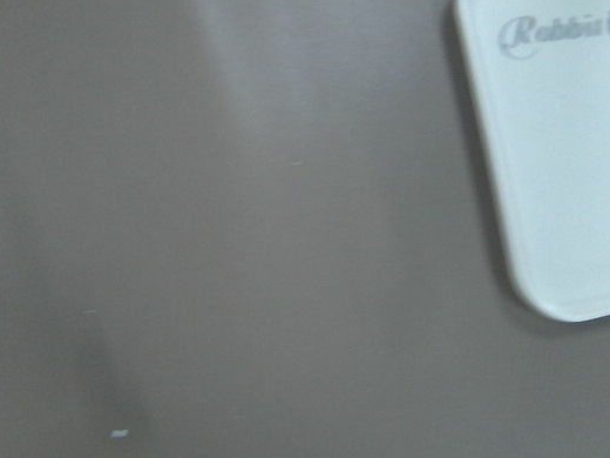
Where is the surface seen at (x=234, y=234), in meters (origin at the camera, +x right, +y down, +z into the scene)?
(-0.036, 0.003, 0.278)

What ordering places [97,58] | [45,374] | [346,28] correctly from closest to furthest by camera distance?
[45,374] < [97,58] < [346,28]

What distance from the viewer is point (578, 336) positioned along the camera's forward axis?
301 mm

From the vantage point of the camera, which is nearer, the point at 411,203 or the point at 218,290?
the point at 218,290

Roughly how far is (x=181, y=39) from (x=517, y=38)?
196 mm

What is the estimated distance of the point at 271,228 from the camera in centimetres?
28.2

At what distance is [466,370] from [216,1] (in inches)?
9.43

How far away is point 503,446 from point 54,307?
0.773 feet

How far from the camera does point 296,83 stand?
30.1cm

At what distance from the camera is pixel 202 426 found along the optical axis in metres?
0.26

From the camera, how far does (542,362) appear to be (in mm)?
294

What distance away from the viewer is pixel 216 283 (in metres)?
0.27

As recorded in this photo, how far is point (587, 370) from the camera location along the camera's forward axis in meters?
0.30

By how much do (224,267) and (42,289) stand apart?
8.7 cm

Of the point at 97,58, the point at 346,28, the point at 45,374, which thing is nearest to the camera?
the point at 45,374

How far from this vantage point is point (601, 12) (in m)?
0.34

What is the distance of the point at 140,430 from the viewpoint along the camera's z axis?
0.824 ft

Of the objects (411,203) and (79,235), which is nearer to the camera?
(79,235)

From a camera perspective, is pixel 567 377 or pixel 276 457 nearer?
pixel 276 457

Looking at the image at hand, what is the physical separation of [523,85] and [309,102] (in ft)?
0.42

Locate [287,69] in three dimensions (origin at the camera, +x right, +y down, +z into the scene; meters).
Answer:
(-0.009, -0.087, 0.302)

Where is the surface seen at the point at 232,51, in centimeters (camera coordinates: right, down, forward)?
(-3.9, -9.6, 29.8)

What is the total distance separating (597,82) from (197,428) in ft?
0.99
